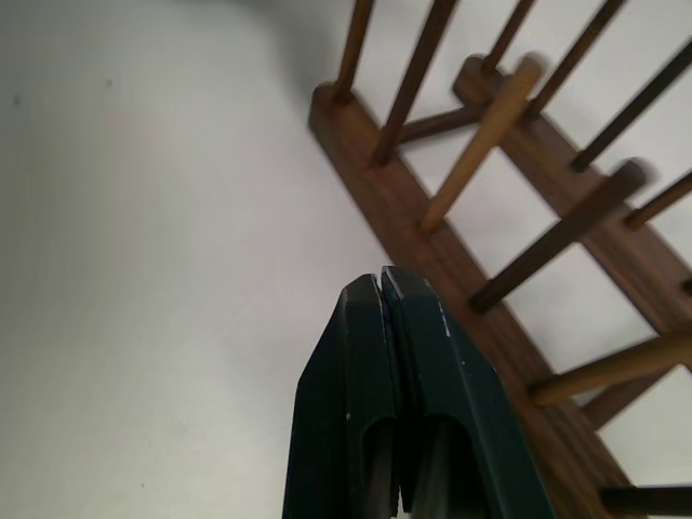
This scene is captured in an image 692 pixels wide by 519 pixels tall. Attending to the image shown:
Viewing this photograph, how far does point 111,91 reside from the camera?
0.664 ft

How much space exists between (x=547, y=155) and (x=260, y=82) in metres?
0.159

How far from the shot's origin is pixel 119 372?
14.6 centimetres

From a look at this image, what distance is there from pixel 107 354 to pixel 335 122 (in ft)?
0.446

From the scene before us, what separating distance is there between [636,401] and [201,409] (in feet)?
0.571

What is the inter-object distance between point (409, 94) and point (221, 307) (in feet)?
0.351

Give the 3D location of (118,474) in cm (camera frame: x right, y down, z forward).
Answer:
(-6.9, 6.7, 13.2)

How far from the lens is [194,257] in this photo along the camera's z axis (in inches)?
6.72

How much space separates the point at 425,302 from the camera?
75 millimetres

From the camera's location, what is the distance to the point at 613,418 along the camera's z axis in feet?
0.552

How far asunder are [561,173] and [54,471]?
0.827ft

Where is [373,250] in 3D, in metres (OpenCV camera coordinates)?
(0.016, -0.004, 0.191)

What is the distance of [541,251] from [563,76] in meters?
0.147

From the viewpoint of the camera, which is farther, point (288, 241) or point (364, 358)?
point (288, 241)

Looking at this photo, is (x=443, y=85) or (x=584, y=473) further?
(x=443, y=85)

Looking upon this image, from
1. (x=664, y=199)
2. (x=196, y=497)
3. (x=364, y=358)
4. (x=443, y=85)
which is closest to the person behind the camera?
(x=364, y=358)

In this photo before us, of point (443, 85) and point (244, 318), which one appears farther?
point (443, 85)

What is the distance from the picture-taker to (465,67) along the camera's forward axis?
24.8cm

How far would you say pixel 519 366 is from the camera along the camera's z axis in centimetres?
15.0

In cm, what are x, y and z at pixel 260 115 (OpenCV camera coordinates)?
(-4.0, -7.3, 21.5)

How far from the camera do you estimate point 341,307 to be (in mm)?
81

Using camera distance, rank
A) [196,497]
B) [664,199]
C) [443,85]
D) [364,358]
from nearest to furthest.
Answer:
[364,358] < [196,497] < [664,199] < [443,85]

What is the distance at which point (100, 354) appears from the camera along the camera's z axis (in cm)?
14.8
